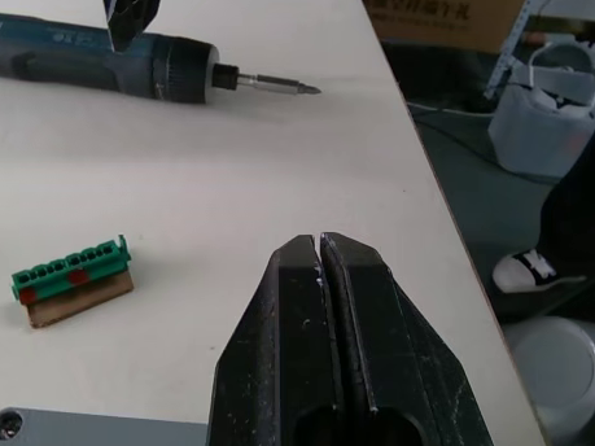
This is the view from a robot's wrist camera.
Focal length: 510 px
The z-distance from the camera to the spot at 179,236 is 0.249 meters.
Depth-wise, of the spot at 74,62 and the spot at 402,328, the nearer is the spot at 402,328.
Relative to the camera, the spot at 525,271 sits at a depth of 1.121 meters.
